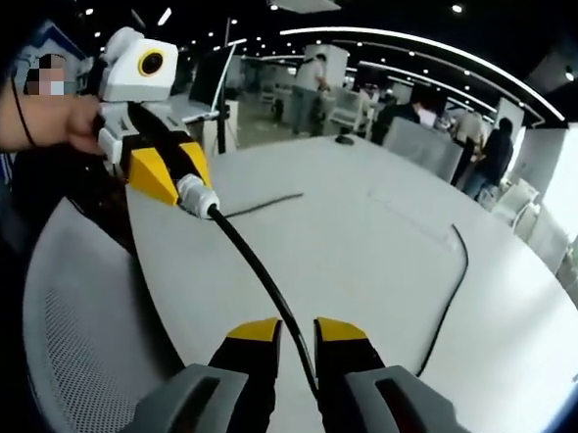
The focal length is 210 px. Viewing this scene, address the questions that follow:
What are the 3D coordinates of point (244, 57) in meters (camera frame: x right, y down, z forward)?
(-1.197, -4.282, 4.272)

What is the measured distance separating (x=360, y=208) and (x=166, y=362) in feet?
1.70

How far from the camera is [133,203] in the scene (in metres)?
0.41

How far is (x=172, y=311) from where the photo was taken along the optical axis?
0.781 ft

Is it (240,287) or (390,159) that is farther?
(390,159)

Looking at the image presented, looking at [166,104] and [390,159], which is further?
[390,159]

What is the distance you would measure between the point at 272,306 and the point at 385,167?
0.77m

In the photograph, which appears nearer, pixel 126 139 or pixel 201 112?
pixel 126 139

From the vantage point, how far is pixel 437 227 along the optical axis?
490mm

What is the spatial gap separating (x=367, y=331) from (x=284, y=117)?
4.25 meters

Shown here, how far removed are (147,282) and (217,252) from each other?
0.446 feet

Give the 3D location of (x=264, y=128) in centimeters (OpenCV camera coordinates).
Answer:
(-45.5, -166.7, 368.2)

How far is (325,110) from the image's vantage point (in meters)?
3.35

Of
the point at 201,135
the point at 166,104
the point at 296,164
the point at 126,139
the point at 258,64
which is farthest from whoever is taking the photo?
the point at 258,64

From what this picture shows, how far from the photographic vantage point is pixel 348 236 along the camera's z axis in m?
0.41

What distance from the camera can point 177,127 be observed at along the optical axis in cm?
15.2

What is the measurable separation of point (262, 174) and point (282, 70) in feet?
17.51

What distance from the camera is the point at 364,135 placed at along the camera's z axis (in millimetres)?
2928

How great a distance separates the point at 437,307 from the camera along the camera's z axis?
28.2 centimetres

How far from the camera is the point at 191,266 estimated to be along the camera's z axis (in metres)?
0.31

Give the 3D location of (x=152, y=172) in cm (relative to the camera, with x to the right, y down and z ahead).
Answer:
(-8.6, -2.8, 10.9)

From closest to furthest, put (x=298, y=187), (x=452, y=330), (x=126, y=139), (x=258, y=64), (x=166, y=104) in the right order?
(x=126, y=139), (x=166, y=104), (x=452, y=330), (x=298, y=187), (x=258, y=64)

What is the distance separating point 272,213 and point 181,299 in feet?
0.85
